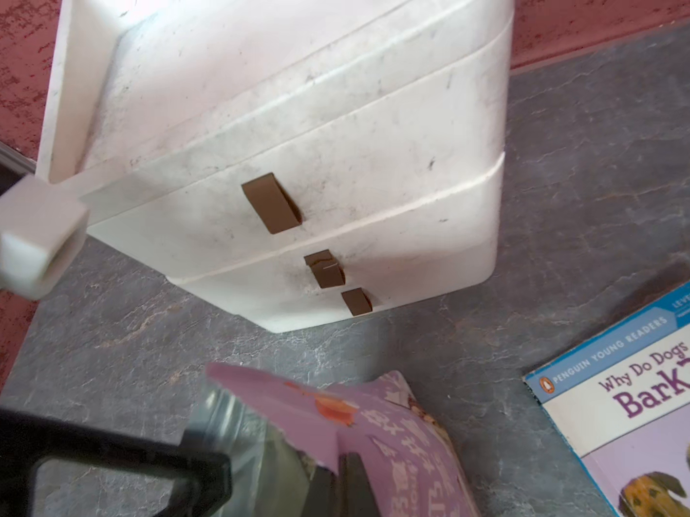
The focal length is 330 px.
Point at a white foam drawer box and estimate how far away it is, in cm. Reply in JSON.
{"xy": [274, 144], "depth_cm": 16.2}
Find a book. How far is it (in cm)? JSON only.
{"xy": [674, 400], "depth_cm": 23.4}
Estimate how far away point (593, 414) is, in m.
0.25
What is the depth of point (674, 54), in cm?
33.8
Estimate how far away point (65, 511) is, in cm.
41.9
